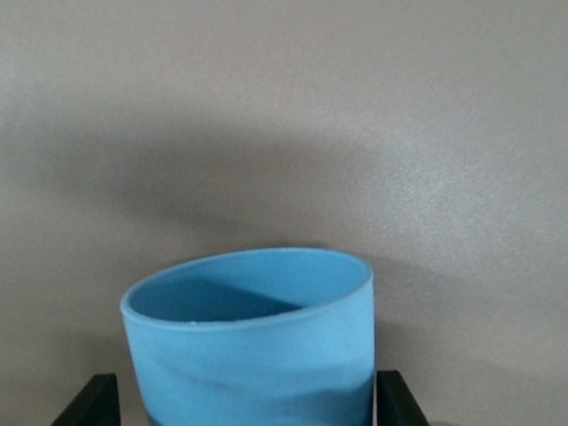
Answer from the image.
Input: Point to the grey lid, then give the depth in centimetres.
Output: no grey lid in view
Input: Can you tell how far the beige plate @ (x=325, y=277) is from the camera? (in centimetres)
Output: beige plate not visible
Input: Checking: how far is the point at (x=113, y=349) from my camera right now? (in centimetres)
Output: 18.6 centimeters
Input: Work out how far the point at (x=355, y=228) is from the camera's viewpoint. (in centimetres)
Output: 17.8 centimeters
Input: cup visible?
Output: yes
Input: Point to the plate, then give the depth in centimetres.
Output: plate not visible
